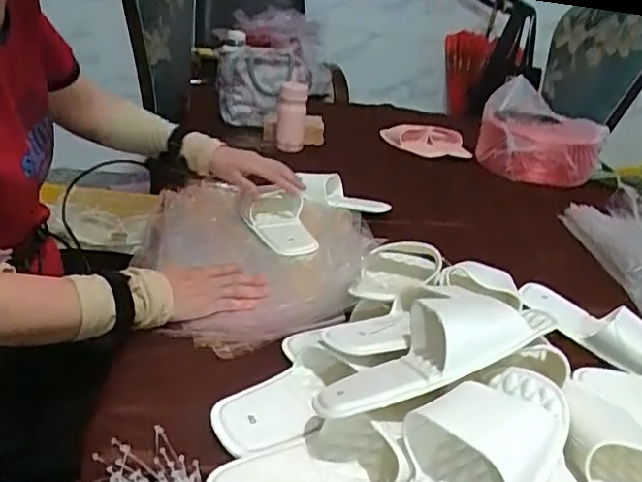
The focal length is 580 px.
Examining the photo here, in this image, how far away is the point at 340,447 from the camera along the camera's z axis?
0.529 m

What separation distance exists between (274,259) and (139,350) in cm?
28.7

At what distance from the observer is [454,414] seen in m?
0.458

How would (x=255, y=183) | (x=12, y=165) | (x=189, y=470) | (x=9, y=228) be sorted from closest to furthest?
(x=189, y=470), (x=12, y=165), (x=9, y=228), (x=255, y=183)

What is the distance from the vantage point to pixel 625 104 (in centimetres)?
187.3

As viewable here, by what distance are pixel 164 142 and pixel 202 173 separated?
0.350 feet

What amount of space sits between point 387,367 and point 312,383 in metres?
0.099

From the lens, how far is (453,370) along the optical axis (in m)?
0.495

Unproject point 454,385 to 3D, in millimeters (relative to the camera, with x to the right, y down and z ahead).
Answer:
(113, 123, 490)

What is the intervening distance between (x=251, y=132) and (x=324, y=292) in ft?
2.910

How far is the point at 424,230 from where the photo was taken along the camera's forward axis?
1.121 m

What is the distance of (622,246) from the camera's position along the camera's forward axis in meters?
0.984

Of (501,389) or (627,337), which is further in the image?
(627,337)

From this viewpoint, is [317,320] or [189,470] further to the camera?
[317,320]

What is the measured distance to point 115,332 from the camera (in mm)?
642

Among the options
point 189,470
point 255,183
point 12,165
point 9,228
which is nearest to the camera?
point 189,470

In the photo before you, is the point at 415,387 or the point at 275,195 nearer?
the point at 415,387

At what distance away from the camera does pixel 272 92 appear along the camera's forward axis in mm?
1775

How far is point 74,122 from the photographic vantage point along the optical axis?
3.422 feet

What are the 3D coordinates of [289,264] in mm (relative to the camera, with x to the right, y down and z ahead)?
(-47, 34, 857)

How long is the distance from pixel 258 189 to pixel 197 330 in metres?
0.357

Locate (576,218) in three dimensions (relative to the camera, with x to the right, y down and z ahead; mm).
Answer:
(527, -46, 1185)

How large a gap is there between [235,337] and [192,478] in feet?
0.767
